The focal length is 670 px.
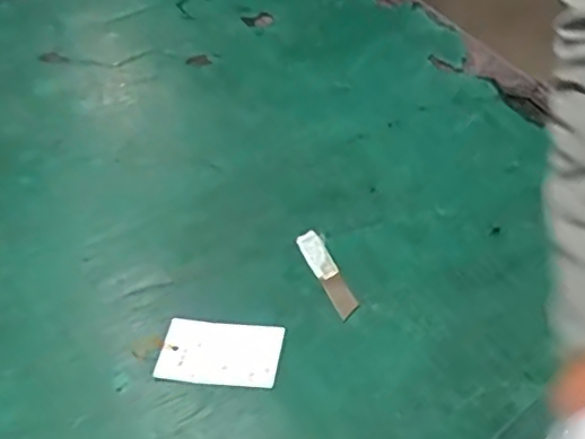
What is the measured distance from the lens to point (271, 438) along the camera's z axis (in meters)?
0.447

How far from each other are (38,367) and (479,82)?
0.514 meters

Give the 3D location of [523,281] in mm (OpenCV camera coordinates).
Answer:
(182, 49, 516)

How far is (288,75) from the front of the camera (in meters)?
0.755

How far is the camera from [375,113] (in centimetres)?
69.2

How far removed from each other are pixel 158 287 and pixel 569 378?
36.4cm

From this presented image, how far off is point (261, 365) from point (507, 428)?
0.178 m

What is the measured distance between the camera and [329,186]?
623mm

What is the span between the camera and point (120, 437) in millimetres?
459

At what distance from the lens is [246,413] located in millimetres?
460

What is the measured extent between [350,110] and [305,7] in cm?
21.5

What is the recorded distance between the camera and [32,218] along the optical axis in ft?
2.021

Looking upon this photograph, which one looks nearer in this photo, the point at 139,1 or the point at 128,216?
the point at 128,216

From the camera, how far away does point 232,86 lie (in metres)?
0.743

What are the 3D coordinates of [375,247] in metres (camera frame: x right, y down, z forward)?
(0.072, 0.024, 0.569)

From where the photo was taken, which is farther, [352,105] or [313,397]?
[352,105]

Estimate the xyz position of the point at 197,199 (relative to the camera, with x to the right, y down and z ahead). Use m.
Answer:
(-0.089, -0.019, 0.631)

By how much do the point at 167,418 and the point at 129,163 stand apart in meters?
0.292

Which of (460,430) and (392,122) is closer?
(460,430)

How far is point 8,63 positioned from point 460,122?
0.517m

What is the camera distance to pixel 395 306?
1.707 ft

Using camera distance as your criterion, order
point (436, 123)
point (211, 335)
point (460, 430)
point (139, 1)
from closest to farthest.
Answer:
point (460, 430), point (211, 335), point (436, 123), point (139, 1)

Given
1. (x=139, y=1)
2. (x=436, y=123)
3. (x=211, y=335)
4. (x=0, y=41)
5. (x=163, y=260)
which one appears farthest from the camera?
(x=139, y=1)
